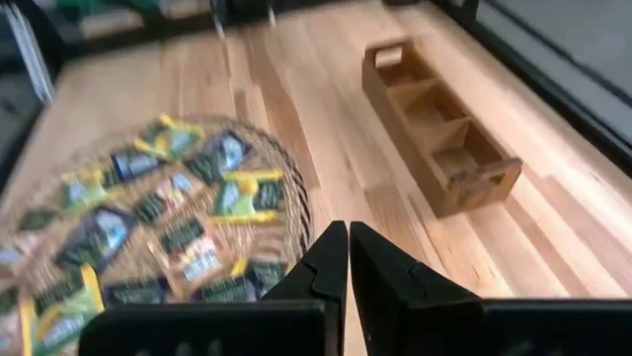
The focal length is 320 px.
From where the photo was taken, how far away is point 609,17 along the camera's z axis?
188.8cm

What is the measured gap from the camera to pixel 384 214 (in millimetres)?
339

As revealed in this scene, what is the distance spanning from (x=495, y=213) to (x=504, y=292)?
8.2 cm

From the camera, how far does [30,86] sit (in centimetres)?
59.6

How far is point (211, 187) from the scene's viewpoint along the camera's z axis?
14.91 inches

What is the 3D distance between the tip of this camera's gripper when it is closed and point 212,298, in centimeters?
23.1

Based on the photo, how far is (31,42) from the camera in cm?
55.3

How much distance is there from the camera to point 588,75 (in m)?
1.59

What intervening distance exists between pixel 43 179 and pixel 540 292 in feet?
1.92

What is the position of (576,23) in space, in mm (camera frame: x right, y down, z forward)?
(1519, -927, 1891)

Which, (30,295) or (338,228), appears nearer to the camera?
(338,228)

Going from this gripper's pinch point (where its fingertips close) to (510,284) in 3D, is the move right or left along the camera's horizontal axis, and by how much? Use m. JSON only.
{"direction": "right", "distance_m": 0.156}

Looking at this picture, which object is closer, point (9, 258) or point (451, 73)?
point (9, 258)

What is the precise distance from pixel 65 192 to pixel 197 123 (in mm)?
181

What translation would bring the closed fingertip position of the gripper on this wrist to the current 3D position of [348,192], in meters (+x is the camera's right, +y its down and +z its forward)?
(0.021, -0.004, 0.252)

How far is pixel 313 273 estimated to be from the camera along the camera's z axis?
69mm

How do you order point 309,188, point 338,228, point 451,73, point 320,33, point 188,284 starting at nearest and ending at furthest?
point 338,228 → point 188,284 → point 309,188 → point 451,73 → point 320,33

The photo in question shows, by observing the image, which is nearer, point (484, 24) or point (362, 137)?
point (362, 137)

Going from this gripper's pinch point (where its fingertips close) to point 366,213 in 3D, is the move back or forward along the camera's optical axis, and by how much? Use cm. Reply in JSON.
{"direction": "forward", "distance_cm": 23.3}

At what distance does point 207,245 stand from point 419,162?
23.7cm

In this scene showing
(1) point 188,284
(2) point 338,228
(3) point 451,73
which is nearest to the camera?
(2) point 338,228

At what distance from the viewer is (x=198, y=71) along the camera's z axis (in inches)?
22.06

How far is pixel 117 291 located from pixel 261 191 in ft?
0.56

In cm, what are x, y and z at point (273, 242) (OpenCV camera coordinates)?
(-4.8, 6.4, 32.9)

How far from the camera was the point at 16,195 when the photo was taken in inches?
16.25

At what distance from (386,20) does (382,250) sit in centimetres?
61.9

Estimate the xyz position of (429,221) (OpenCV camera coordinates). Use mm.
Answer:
(111, 42, 328)
